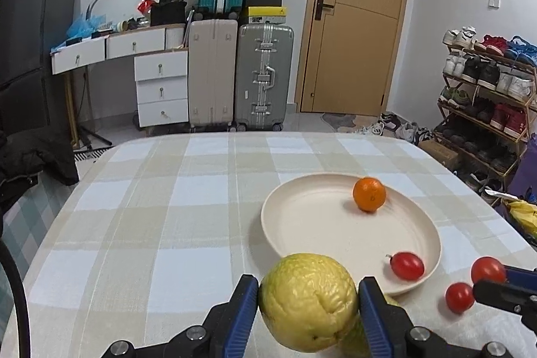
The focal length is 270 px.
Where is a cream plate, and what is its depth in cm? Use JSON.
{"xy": [311, 213], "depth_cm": 31.5}
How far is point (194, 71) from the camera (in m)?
1.407
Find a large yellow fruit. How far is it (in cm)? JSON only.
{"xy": [308, 297], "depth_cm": 10.3}
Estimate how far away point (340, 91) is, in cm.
238.5
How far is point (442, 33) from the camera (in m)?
1.726
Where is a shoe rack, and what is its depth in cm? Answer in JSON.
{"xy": [518, 145], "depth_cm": 114.9}
